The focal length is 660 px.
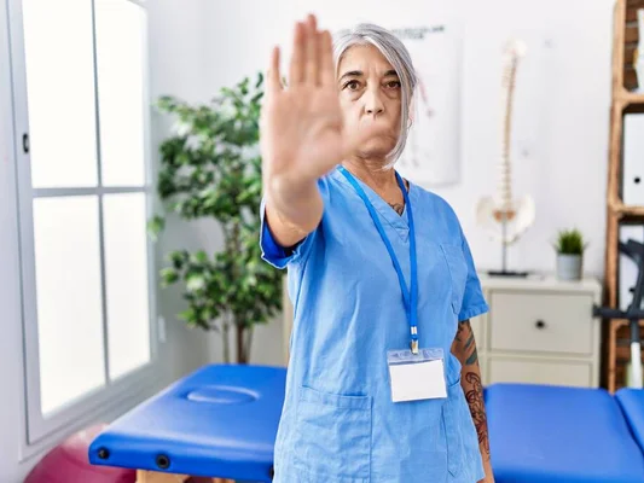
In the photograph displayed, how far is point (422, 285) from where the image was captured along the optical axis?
91 cm

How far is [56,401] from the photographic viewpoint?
2352 mm

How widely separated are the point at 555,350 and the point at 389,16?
168 centimetres

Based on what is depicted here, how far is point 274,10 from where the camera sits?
3.23m

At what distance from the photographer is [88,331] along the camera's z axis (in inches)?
101

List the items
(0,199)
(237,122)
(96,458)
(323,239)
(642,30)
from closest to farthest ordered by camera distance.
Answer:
(323,239)
(96,458)
(0,199)
(642,30)
(237,122)

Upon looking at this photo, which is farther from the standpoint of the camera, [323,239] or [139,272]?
[139,272]

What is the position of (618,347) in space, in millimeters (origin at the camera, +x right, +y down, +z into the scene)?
(1206, 431, 2647)

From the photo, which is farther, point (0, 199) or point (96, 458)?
point (0, 199)

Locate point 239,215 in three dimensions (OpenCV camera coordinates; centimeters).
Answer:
(-36, -11, 285)

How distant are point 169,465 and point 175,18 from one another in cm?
225

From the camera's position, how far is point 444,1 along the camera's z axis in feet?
9.78

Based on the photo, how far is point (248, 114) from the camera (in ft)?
9.14

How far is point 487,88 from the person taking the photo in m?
2.94

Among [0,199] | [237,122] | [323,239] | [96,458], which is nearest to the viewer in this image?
[323,239]

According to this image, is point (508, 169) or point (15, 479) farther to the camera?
point (508, 169)

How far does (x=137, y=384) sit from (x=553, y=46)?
2347 mm

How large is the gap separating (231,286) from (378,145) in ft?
6.38

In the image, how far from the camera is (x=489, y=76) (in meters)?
2.93

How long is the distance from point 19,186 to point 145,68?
102 centimetres

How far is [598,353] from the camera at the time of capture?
2505 millimetres

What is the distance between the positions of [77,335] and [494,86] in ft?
6.70

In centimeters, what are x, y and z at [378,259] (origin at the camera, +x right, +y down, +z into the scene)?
(8, 2, 88)
